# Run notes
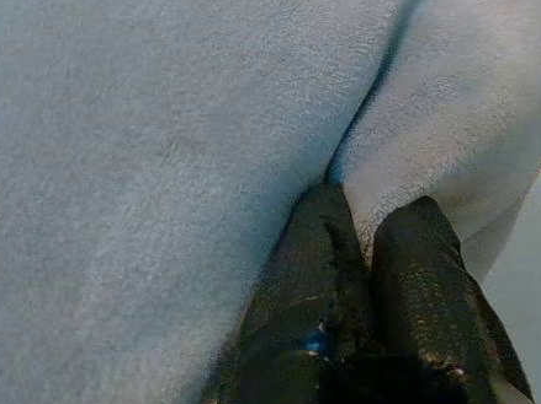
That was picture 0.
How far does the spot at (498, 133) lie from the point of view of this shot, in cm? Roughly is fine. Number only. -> 10
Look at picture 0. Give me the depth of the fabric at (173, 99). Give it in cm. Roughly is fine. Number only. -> 9
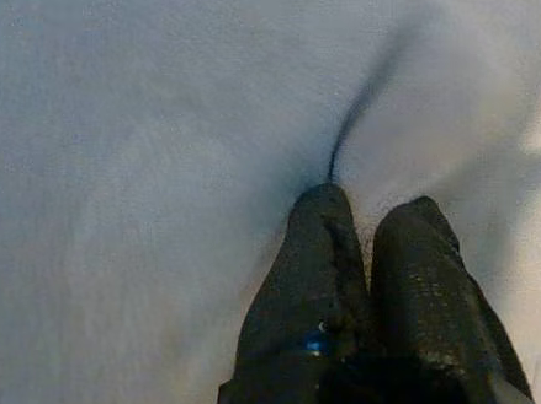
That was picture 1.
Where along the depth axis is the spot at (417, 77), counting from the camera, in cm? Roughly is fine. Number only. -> 10
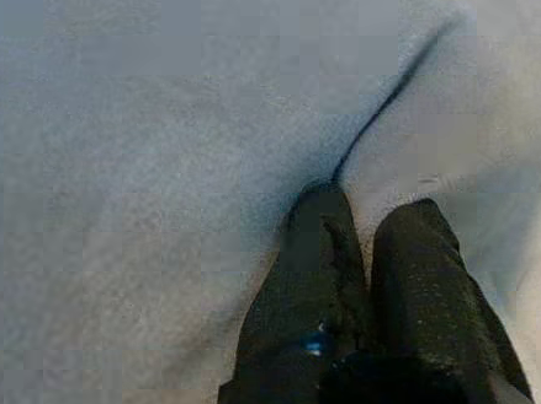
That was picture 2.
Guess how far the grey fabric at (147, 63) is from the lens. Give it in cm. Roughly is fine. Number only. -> 10
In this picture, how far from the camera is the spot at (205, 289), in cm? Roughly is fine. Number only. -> 8
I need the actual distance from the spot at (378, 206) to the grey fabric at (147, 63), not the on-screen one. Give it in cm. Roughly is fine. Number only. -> 5
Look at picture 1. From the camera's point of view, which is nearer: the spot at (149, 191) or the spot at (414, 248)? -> spot at (414, 248)
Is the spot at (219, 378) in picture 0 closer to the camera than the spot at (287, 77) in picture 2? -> Yes.
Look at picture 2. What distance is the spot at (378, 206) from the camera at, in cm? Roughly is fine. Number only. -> 9
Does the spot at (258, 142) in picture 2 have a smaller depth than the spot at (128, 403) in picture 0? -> No.
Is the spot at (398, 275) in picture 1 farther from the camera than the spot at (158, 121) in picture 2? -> No.
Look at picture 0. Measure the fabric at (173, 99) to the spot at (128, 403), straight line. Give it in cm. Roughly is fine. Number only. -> 5
